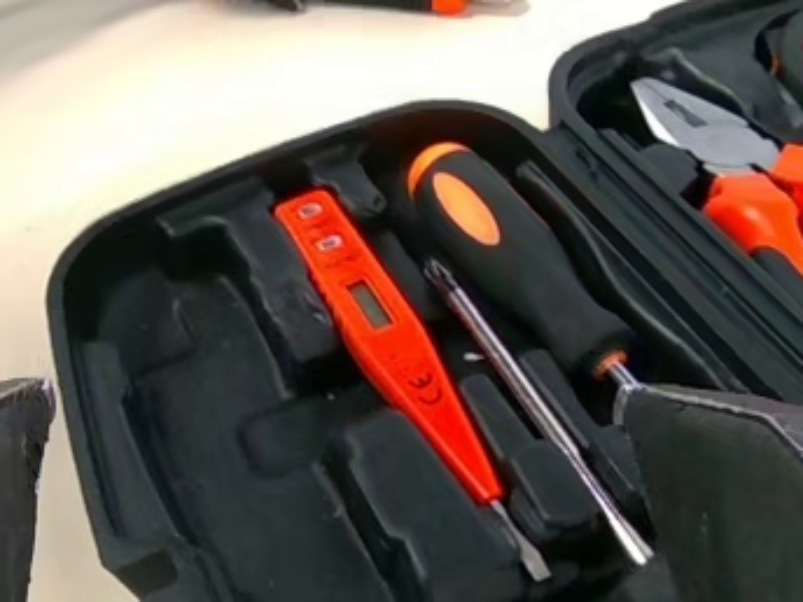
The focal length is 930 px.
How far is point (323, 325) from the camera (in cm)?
23.1
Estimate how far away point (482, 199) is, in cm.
24.2
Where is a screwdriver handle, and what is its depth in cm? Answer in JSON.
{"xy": [482, 222], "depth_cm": 23.8}
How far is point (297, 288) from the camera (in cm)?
23.7
